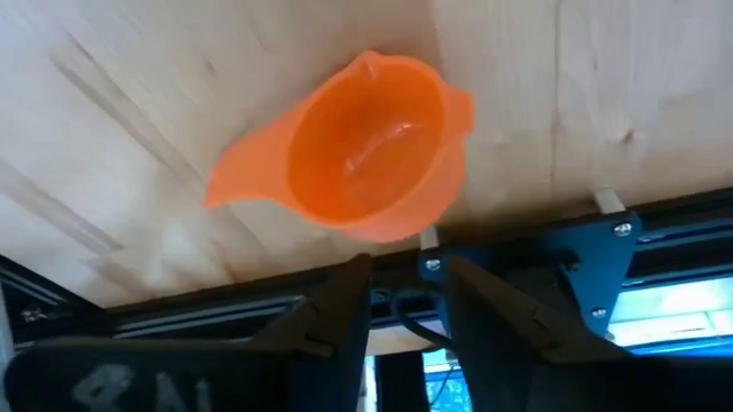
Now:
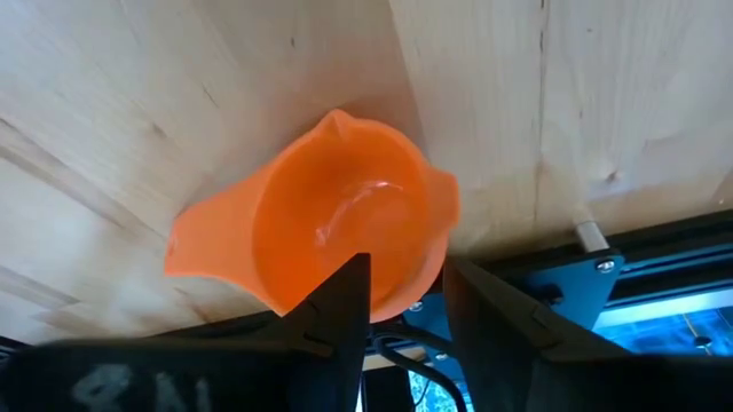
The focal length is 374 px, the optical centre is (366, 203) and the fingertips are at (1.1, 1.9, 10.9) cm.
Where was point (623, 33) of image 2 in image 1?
out of view
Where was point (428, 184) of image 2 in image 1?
[446, 103]
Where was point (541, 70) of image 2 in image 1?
[555, 10]
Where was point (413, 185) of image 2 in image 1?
[434, 119]
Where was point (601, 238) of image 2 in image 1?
[619, 203]
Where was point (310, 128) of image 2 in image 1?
[345, 67]
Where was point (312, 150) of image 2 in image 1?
[344, 87]
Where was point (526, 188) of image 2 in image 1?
[543, 146]
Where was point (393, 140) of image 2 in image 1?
[418, 72]
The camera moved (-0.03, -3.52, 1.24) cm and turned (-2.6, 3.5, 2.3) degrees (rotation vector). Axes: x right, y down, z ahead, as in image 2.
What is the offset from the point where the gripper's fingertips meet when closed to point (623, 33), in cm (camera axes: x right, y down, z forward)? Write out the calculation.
In image 1: out of view, so can't triangulate
Depth ≈ 12.7 cm
Right of the camera ≈ 8.9 cm
Down from the camera ≈ -5.8 cm
From the fingertips = (right, down, depth) − fingertips = (8.9, -5.8, 12.7) − (1.1, 1.9, 10.9) = (7.8, -7.7, 1.8) cm
Between the fingers? no
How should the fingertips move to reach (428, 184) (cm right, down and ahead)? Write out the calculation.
In image 1: (446, 103)
Lens distortion: small
With the camera's turn undone = (446, 103) rotated by (2.6, -3.5, -2.3) degrees = (419, 83)
Parallax in y = 83 − 184 = -101 px
Pixels from centre = 83 − 203 = -120 px
Depth = (focal length × move down − pixels from centre × move ahead) / parallax = (374 × (-3.52) − (-120) × 1.24) / (-101) = (-1316.48 − (-148.8)) / (-101) = -1167.68 / (-101) = 11.6 cm
Right of the camera = (x − centre x) × depth / focal length = (428 − 366) × 11.6 / 374 = 1.9 cm
Down from the camera = (y − centre y) × depth / focal length = (184 − 203) × 11.6 / 374 = -0.6 cm
From the fingertips = (right, down, depth) − fingertips = (1.9, -0.6, 11.6) − (1.1, 1.9, 10.9) = (0.8, -2.5, 0.7) cm
Between the fingers? no
